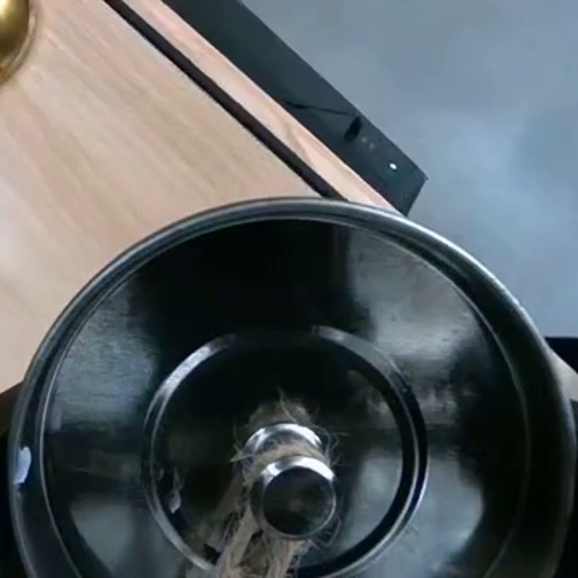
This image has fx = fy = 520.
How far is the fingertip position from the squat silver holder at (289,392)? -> 3.6 cm.
